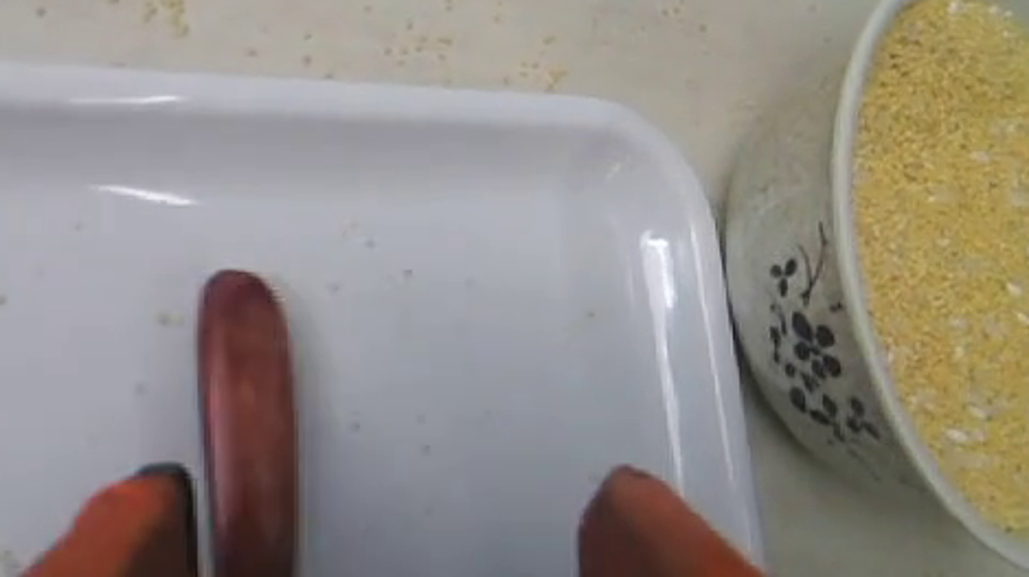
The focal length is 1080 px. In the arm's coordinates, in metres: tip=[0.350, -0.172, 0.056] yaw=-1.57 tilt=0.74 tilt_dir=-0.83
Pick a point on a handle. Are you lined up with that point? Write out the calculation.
Handle: pixel (246, 505)
Where the gripper would land if it went straight down: (210, 499)
Offset right in the image ≈ 0.006 m
Offset up in the image ≈ -0.002 m
Image right, in the arm's axes = (cos(yaw), sin(yaw)) = (cos(-1.57), sin(-1.57)) = (0.001, -1.000)
Image up, in the arm's axes = (-sin(yaw), cos(yaw)) = (1.000, 0.001)
Move = offset right · image right + offset up · image up = 0.006 · (0.001, -1.000) + (-0.002) · (1.000, 0.001) = (-0.002, -0.006) m
Goal = tip + move = (0.350, -0.172) + (-0.002, -0.006) = (0.348, -0.178) m
Distance to move = √((-0.002)² + (-0.006)²) = 0.006 m
Lined up (within 0.02 m)? 0.006 < 0.02, so yes
